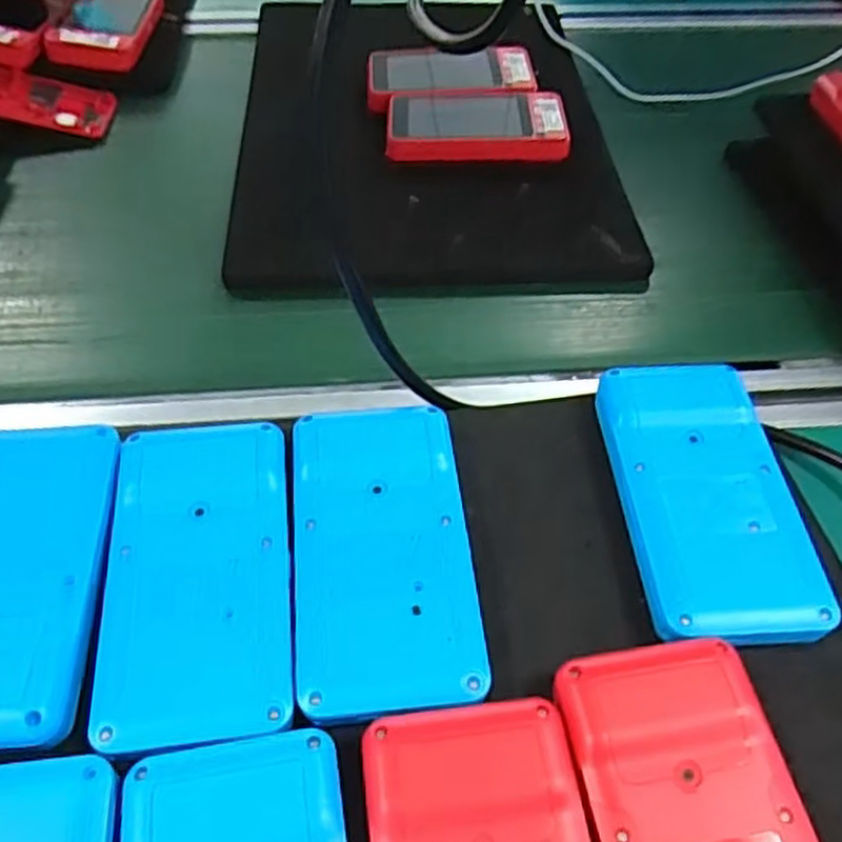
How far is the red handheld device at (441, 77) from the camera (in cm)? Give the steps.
Opposite edges: (366, 84), (530, 59)
Actual size: about 12.0 cm
Size in pixels = sqrt((530 - 366)^2 + (84 - 59)^2) = 166 px
Focal length: about 780 px
Distance = focal length * actual size / size in pixels = 780 * 12.0 / 166 = 56.4 cm
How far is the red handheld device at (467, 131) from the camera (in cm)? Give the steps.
Opposite edges: (386, 126), (568, 126)
Actual size: about 12.3 cm
Size in pixels = 568 - 386 = 182 px
Distance = focal length * actual size / size in pixels = 780 * 12.3 / 182 = 52.7 cm
